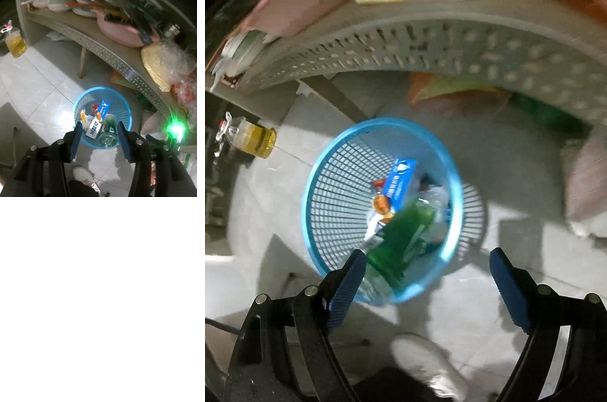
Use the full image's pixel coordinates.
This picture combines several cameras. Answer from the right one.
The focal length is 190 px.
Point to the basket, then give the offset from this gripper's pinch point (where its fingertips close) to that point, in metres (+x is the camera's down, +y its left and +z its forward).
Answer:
(325,160), offset (-0.108, 0.154, 0.173)

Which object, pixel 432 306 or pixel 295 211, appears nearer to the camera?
pixel 432 306

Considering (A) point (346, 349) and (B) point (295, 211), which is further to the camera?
(B) point (295, 211)

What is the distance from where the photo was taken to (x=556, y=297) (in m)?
0.056

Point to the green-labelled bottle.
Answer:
(401,238)

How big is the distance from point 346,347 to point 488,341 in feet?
1.396

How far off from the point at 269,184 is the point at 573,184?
3.393 feet

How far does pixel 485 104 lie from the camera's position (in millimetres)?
405

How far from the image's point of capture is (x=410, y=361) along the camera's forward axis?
341 mm

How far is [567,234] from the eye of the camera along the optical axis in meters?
0.307

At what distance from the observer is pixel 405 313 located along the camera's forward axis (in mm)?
411

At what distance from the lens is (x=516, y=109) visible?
1.237 feet

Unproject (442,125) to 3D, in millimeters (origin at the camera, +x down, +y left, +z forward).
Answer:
(-185, -86, 435)

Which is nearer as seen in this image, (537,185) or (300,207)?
(537,185)

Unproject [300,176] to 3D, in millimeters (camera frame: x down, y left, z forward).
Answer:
(-89, 378, 604)

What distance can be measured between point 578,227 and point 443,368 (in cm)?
45.5

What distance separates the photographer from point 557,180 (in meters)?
0.327

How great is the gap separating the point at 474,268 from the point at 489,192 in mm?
170

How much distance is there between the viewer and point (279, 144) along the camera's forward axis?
2.298 feet
